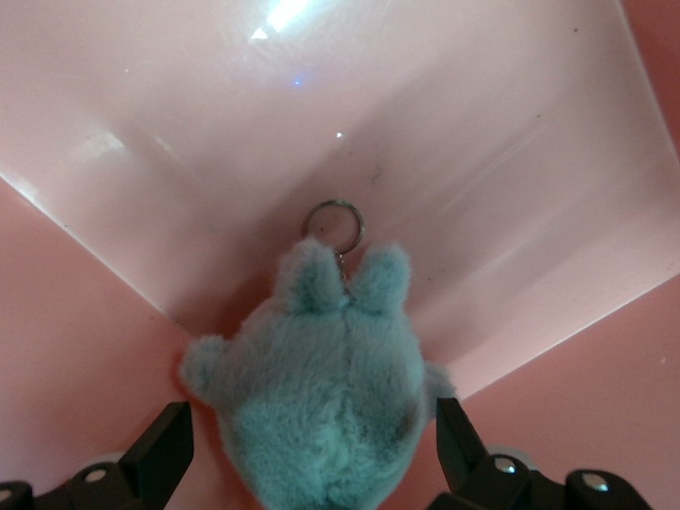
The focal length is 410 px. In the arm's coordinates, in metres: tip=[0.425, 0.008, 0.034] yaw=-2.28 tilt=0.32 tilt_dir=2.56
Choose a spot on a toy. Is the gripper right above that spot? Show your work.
Toy: pixel (322, 392)
Spot straight below the gripper: (315, 406)
Error right in the image: about 0.003 m
Error up in the image: about 0.029 m
Image right, in the arm's axes = (cos(yaw), sin(yaw)) = (cos(-2.28), sin(-2.28)) = (-0.651, -0.759)
Image up, in the arm's axes = (-sin(yaw), cos(yaw)) = (0.759, -0.651)
Move = error right * image right + error up * image up = 0.003 * (-0.651, -0.759) + 0.029 * (0.759, -0.651) = (0.020, -0.021) m
Target = tip + move = (0.425, 0.008) + (0.020, -0.021) = (0.445, -0.013) m
Distance to move = sqrt(0.020^2 + (-0.021)^2) = 0.029 m
Lined up (within 0.02 m)? 0.029 >= 0.02, so no
